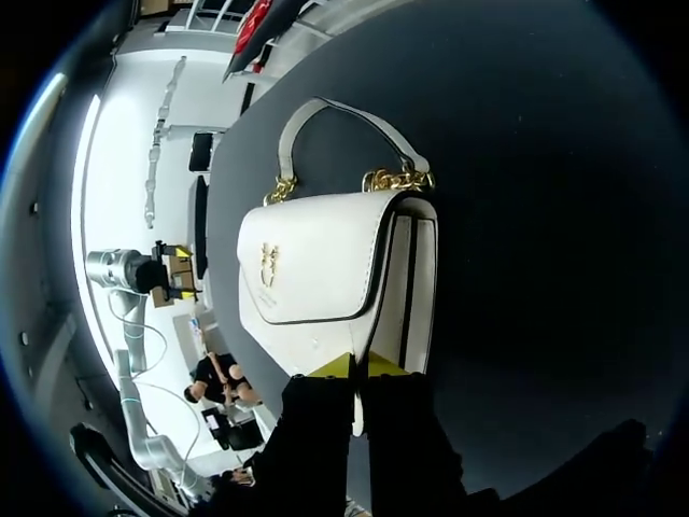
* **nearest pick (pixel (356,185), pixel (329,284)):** pixel (329,284)
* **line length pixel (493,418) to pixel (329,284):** 0.135 m
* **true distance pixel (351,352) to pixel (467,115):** 0.147 m
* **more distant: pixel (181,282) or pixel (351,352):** pixel (181,282)
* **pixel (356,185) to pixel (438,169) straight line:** 0.068 m
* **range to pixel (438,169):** 0.120 m
